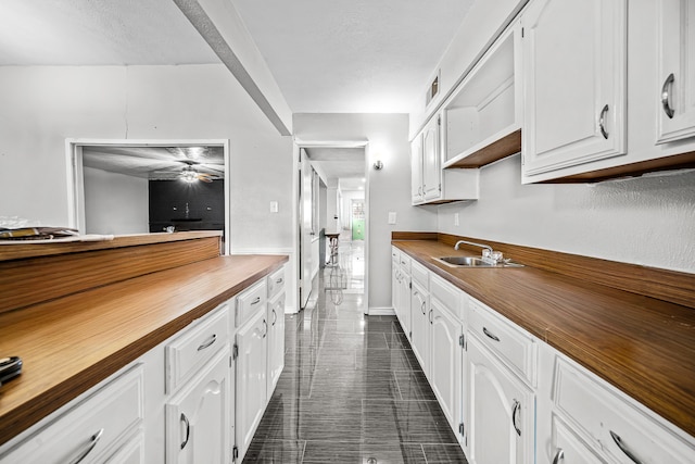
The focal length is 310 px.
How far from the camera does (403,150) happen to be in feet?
12.1

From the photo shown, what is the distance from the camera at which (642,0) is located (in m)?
0.77

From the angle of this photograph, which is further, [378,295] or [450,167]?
[378,295]

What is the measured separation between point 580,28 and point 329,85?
2362 millimetres

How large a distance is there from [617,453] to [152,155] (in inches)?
255

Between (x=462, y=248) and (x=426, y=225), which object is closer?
(x=462, y=248)

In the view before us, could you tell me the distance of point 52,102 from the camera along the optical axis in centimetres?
339

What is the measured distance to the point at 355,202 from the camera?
1508cm

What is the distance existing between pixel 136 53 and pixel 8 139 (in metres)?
1.78

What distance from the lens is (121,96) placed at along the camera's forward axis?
11.2 feet

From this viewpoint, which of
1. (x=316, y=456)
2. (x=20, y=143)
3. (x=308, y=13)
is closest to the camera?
(x=316, y=456)

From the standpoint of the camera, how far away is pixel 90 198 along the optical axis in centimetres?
680

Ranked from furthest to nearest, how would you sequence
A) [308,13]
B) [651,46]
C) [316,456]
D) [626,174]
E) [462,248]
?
[462,248], [308,13], [316,456], [626,174], [651,46]

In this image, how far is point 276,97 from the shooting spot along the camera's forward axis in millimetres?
2924

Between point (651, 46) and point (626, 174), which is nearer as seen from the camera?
point (651, 46)

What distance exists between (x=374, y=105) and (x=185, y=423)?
3367 mm

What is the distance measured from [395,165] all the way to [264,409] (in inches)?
113

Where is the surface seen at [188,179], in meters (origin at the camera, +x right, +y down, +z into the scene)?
(-3.65, -1.20, 7.04)

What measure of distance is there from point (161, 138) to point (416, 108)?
2827 millimetres

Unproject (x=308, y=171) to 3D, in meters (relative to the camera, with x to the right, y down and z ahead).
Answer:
(-0.56, -0.88, 4.43)

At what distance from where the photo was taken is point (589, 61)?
938 mm

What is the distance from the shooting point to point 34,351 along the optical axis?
23.0 inches

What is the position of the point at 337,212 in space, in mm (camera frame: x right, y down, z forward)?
(-340, -645, 10133)
